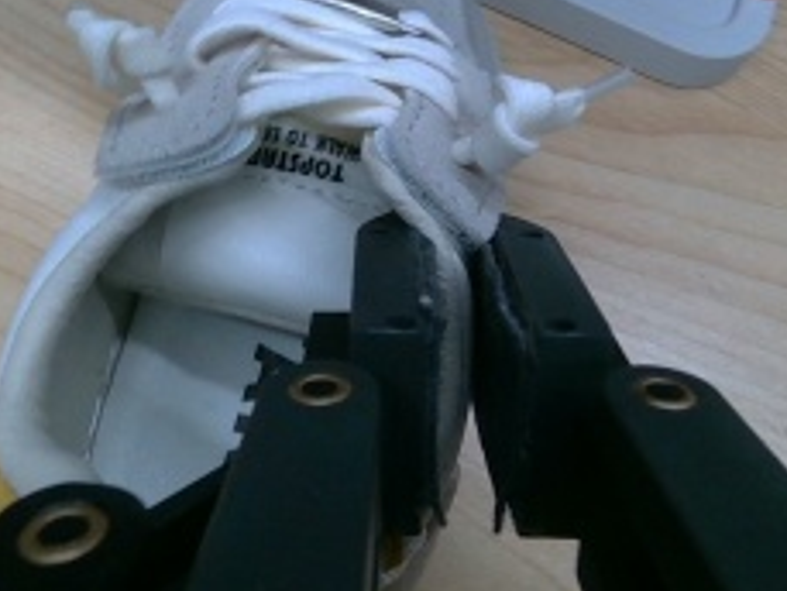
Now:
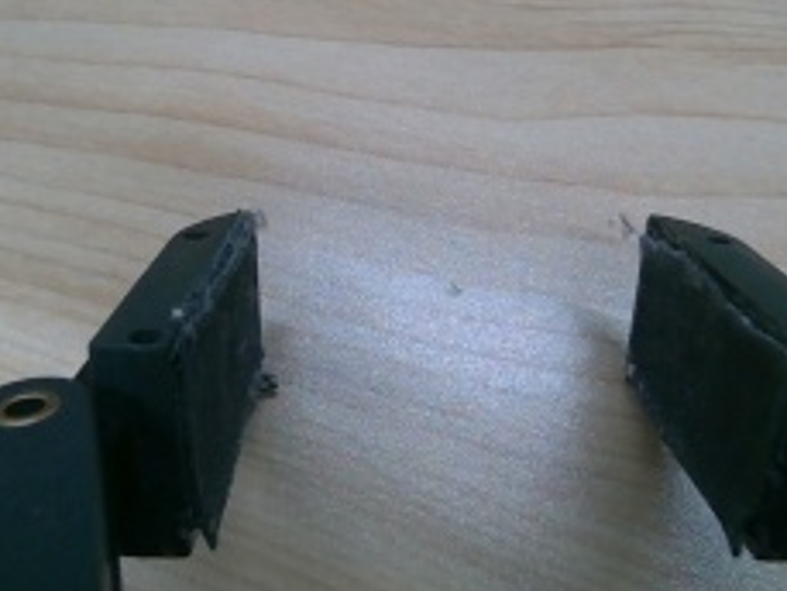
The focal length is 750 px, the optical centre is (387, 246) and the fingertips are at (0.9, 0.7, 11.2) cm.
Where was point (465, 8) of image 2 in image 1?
out of view
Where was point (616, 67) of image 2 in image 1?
out of view
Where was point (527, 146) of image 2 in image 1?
out of view
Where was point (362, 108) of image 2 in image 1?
out of view
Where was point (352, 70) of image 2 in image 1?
out of view
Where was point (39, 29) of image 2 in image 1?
[683, 192]
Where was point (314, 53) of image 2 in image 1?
out of view
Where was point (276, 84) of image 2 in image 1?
out of view
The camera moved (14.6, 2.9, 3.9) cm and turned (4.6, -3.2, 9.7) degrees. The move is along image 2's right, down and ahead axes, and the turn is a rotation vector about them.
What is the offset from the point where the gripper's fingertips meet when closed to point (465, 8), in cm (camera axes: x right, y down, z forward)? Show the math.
In image 1: out of view, so can't triangulate
Depth by eye ≈ 14.4 cm
Right of the camera = (x - centre x) × depth / focal length = (465 - 387) × 14.4 / 750 = 1.5 cm
Down from the camera = (y - centre y) × depth / focal length = (8 - 246) × 14.4 / 750 = -4.6 cm
From the fingertips = (right, down, depth) - fingertips = (1.5, -4.6, 14.4) - (0.9, 0.7, 11.2) = (0.6, -5.3, 3.2) cm
Is that point where the fingertips would close? no
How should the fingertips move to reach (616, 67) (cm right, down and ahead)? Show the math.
In image 1: out of view, so can't triangulate
Depth by eye ≈ 13.7 cm
Right of the camera = (x - centre x) × depth / focal length = (616 - 387) × 13.7 / 750 = 4.2 cm
Down from the camera = (y - centre y) × depth / focal length = (67 - 246) × 13.7 / 750 = -3.3 cm
From the fingertips = (right, down, depth) - fingertips = (4.2, -3.3, 13.7) - (0.9, 0.7, 11.2) = (3.3, -4.0, 2.5) cm
Is that point where the fingertips would close? no
